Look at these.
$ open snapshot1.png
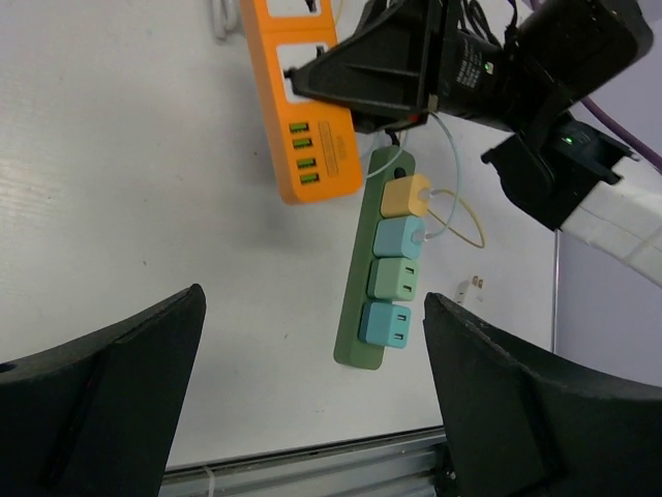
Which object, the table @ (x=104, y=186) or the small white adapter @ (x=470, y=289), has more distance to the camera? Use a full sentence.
Between the table @ (x=104, y=186) and the small white adapter @ (x=470, y=289), the one lying at greater depth is the small white adapter.
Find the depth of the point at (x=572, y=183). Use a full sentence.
From the look of it, the point at (x=572, y=183) is 29.0 centimetres from the camera.
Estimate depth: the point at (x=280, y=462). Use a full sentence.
The range from the camera to the point at (x=280, y=462) is 39.0 centimetres.
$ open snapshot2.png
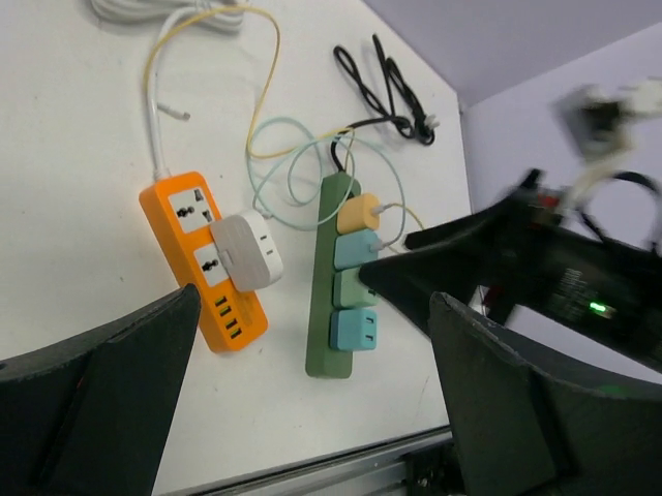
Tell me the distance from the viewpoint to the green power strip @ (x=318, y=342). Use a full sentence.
The estimated depth of the green power strip @ (x=318, y=342) from the camera is 43.9 centimetres.
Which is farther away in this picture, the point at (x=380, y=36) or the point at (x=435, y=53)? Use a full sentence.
Comparing the point at (x=435, y=53) and the point at (x=380, y=36), the more distant object is the point at (x=435, y=53).
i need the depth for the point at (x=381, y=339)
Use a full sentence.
The depth at the point at (x=381, y=339) is 55.0 centimetres.
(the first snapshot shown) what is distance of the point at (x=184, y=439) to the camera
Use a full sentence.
From the lens, the point at (x=184, y=439) is about 33.8 centimetres away.
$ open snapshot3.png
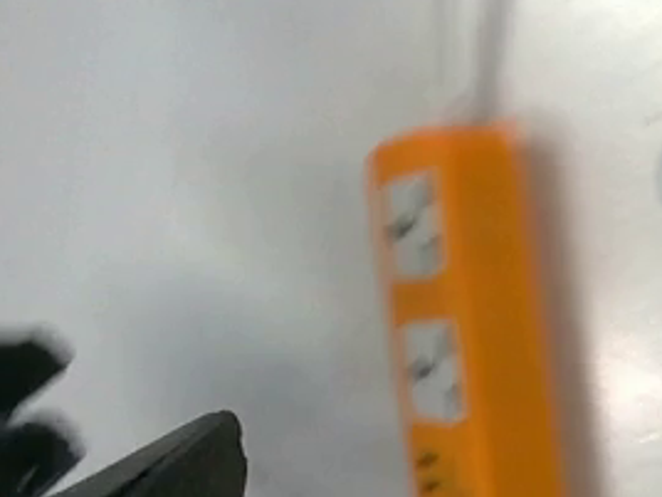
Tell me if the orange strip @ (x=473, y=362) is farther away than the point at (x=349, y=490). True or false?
false
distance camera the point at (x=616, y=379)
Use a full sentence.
The photo places the point at (x=616, y=379) at a depth of 33.1 centimetres.
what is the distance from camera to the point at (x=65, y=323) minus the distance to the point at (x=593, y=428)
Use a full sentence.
Relative to the point at (x=593, y=428), the point at (x=65, y=323) is further back by 14.1 centimetres.
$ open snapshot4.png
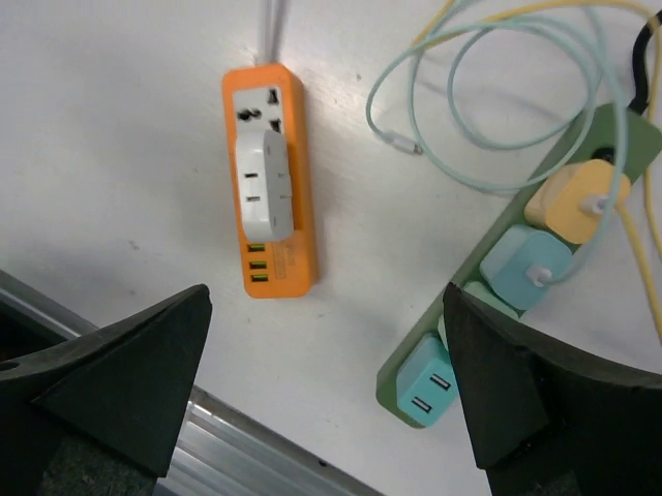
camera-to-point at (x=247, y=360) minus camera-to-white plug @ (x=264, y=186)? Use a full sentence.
Depth-wise, the point at (x=247, y=360) exceeds the white plug @ (x=264, y=186) by 11.4 centimetres.
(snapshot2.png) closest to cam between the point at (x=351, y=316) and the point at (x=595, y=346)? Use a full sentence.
For the point at (x=351, y=316) versus the point at (x=595, y=346), closer to the camera is the point at (x=351, y=316).
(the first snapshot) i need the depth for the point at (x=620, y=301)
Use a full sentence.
Relative to the camera, the point at (x=620, y=301) sits at a depth of 70.7 centimetres.
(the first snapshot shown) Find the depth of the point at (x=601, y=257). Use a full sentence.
Seen from the camera, the point at (x=601, y=257) lies at a depth of 74.2 centimetres.
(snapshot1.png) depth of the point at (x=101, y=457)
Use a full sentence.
From where the picture was taken, the point at (x=101, y=457) is about 8.4 centimetres away.
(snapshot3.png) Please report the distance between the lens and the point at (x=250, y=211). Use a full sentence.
The point at (x=250, y=211) has a depth from the camera of 41.5 centimetres.
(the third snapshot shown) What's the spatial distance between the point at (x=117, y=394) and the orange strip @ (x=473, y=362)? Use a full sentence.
The distance of the point at (x=117, y=394) from the orange strip @ (x=473, y=362) is about 20.9 centimetres.
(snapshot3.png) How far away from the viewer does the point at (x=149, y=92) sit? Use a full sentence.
The distance between the lens and the point at (x=149, y=92) is 44.1 centimetres.
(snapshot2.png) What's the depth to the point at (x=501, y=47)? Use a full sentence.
The distance from the camera to the point at (x=501, y=47) comes out to 80.7 centimetres.
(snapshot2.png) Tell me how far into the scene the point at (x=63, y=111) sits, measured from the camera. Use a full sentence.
The camera is separated from the point at (x=63, y=111) by 31.0 centimetres.
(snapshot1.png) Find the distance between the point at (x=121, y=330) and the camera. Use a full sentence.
The point at (x=121, y=330) appears at a camera distance of 10.1 centimetres.
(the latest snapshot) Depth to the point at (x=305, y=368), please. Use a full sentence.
The distance between the lens and the point at (x=305, y=368) is 32.6 centimetres.
